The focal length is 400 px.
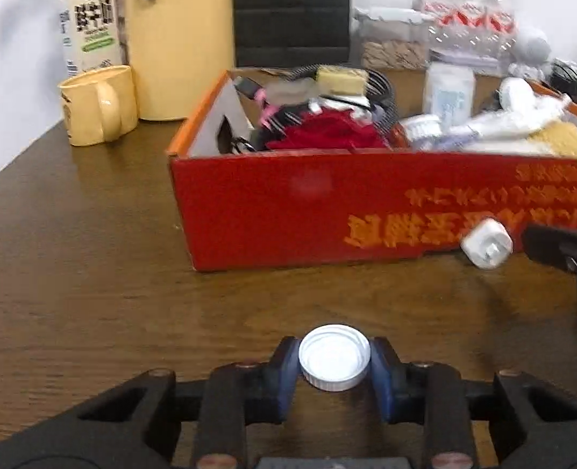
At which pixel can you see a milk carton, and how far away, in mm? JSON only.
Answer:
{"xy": [88, 22], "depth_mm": 454}

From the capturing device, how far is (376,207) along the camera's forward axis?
199 mm

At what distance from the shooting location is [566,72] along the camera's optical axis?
0.586 metres

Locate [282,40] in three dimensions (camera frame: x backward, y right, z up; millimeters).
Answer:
(-544, -16, 285)

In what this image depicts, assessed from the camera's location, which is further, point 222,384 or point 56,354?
point 56,354

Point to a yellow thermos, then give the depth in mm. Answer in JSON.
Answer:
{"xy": [178, 6], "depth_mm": 392}

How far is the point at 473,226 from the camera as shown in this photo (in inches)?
8.20

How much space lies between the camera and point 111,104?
1.231ft

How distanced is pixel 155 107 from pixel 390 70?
278 mm

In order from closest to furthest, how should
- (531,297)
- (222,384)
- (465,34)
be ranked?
(222,384)
(531,297)
(465,34)

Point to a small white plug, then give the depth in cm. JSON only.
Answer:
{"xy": [487, 243], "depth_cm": 20.7}

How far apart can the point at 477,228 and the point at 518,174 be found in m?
0.040

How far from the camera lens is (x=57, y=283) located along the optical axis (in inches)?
8.80

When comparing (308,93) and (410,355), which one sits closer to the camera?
(410,355)

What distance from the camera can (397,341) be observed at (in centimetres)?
17.7

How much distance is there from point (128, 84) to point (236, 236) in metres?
0.325

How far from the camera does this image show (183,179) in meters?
0.187

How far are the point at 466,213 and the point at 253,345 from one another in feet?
0.430

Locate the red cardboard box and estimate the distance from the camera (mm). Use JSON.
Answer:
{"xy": [284, 206], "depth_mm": 197}

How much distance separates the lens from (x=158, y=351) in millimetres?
179

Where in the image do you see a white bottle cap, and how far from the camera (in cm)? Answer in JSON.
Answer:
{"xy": [335, 365], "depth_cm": 14.1}

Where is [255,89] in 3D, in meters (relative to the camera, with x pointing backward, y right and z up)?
(-0.258, -0.024, 0.097)

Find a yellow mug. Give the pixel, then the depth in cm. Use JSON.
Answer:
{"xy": [97, 103], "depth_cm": 39.2}
